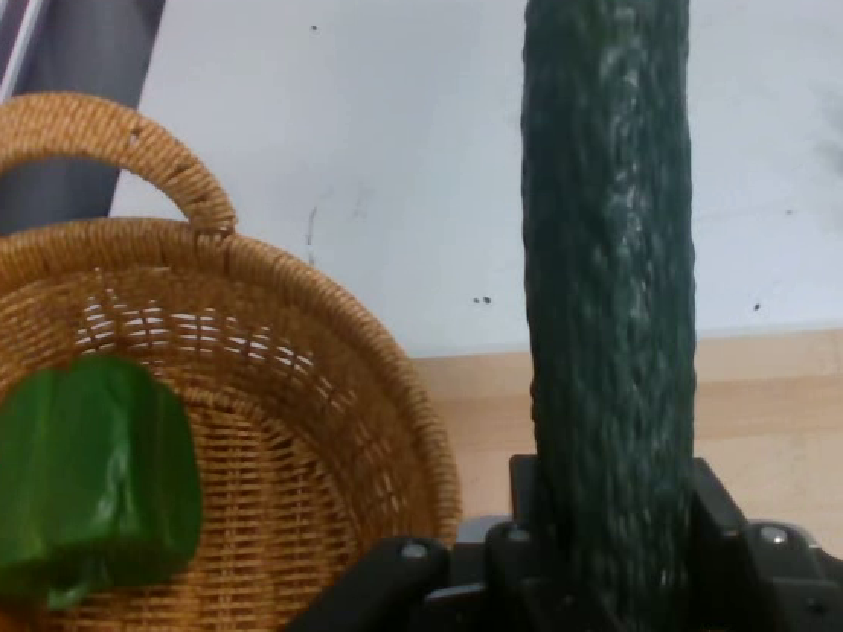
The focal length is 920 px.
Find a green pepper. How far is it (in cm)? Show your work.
Pixel: (83, 488)
Opposite edges: (85, 357), (85, 599)
Apparent size = 599 - 357 = 242 px
Physical size ≈ 8.3 cm
Distance from the camera = focal length * physical size / apparent size = 920 * 8.3 / 242 = 31.6 cm
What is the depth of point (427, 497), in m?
0.291
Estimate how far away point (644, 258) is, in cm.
14.6
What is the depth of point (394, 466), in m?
0.322
